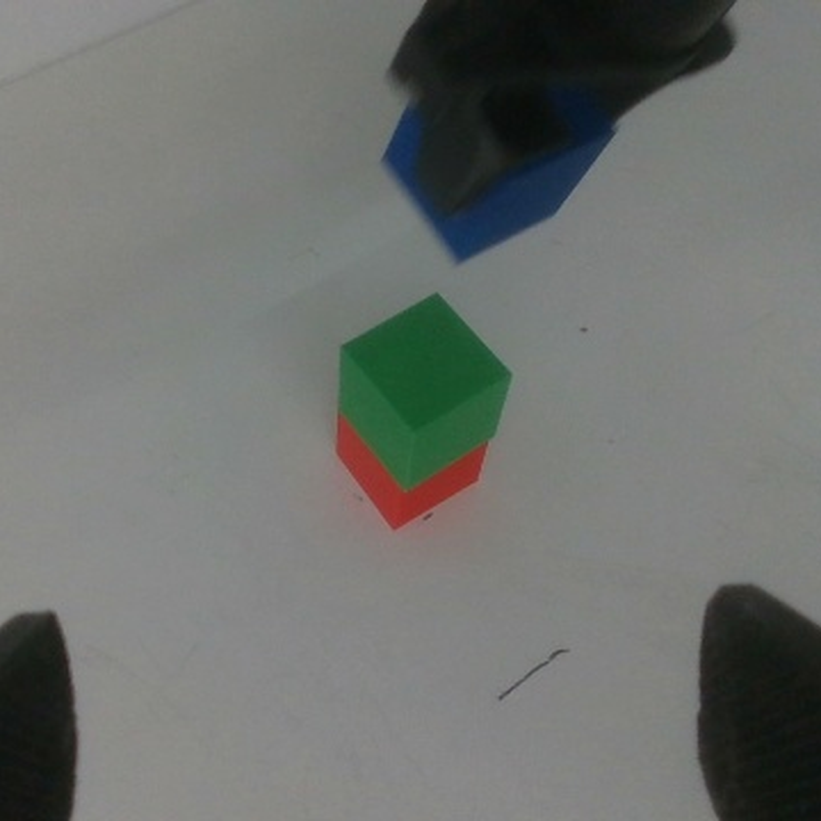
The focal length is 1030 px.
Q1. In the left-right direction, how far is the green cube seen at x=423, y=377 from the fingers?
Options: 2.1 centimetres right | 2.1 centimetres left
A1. 2.1 centimetres right

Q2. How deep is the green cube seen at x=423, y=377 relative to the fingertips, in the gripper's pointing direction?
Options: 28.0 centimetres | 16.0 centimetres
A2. 28.0 centimetres

